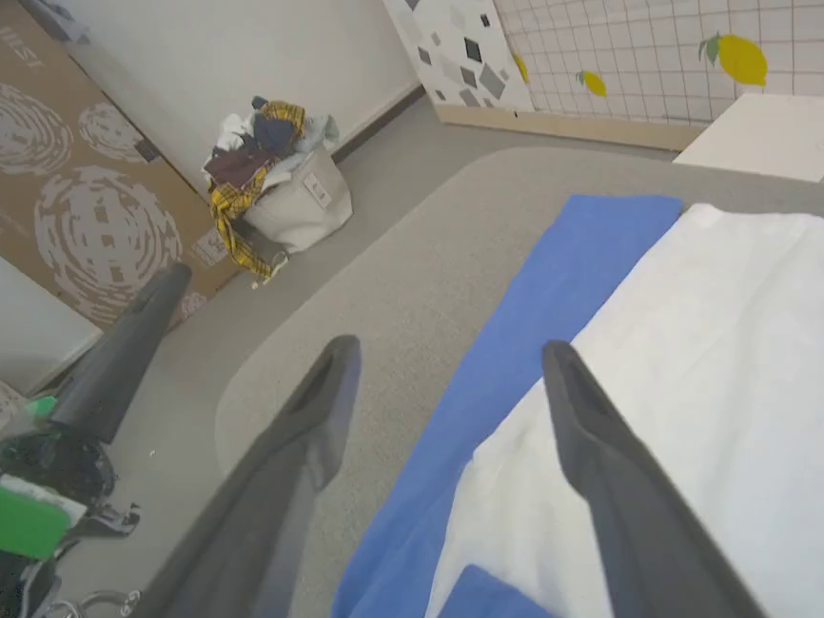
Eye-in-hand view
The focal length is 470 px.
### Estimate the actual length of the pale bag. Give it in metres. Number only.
0.34

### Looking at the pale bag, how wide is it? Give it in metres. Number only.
0.24

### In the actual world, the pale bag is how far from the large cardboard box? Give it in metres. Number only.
0.82

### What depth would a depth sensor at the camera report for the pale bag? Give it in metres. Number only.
1.56

